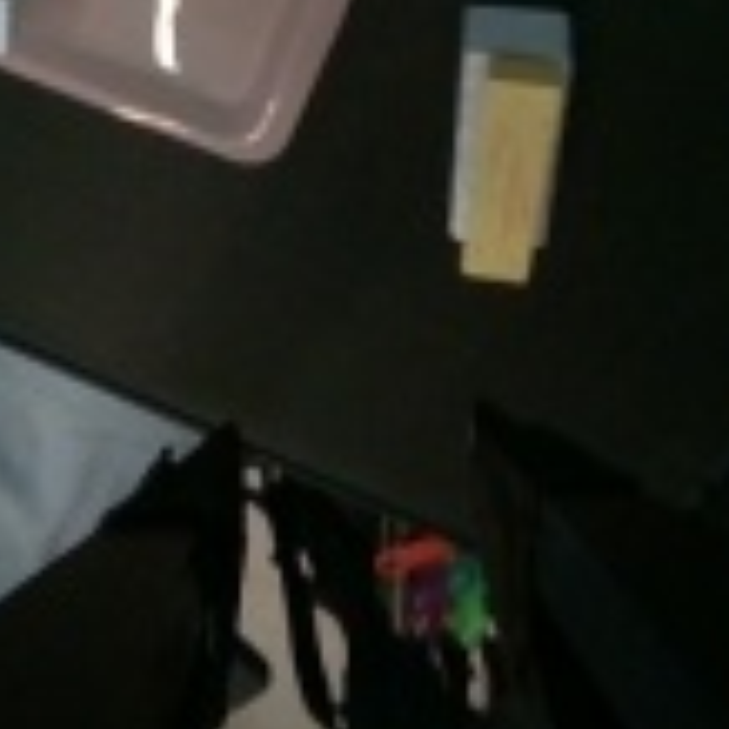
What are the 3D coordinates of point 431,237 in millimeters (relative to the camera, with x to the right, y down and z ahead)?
(25, -37, 407)

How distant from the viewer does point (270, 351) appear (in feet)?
1.520

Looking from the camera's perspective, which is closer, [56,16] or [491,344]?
[56,16]

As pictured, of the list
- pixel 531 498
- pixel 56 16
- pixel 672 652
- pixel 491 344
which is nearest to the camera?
pixel 672 652

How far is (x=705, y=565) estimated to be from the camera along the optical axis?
0.326 feet

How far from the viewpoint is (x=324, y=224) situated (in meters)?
0.412

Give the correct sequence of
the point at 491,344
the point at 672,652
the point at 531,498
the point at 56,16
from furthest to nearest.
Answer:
the point at 491,344 > the point at 56,16 > the point at 531,498 > the point at 672,652

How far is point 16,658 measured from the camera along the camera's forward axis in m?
0.087

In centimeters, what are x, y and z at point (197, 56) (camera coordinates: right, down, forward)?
(-6.0, -8.2, 37.1)

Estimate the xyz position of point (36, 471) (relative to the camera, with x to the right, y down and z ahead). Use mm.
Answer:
(-186, 45, 584)

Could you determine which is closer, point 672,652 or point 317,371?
point 672,652

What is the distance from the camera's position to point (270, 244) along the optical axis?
423 millimetres

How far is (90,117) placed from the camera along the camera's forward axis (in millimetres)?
398

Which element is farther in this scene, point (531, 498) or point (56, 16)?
point (56, 16)

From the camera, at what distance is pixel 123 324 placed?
46.7 centimetres

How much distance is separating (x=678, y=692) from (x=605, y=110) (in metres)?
0.292

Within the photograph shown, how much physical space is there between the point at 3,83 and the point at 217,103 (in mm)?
87

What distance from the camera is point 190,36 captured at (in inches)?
14.42

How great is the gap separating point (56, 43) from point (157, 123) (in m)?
0.041

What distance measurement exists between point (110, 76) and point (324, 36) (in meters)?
0.080

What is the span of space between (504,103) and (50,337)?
0.246m

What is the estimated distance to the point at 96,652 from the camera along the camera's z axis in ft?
0.290

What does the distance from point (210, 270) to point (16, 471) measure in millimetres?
214
